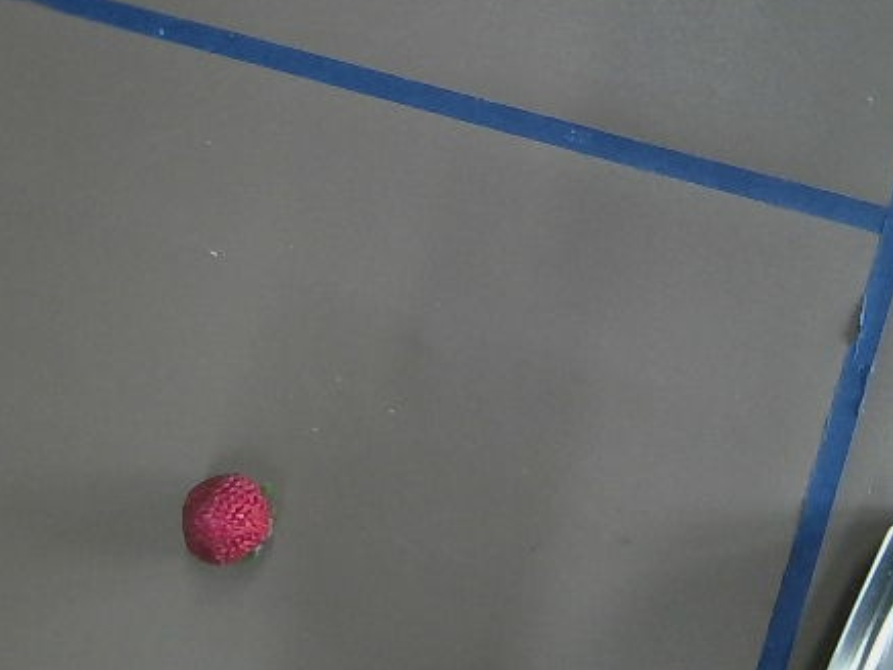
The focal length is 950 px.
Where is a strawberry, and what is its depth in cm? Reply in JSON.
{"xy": [228, 517], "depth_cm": 32.9}
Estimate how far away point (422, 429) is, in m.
0.350
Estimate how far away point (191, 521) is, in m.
0.329
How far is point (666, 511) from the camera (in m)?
0.342
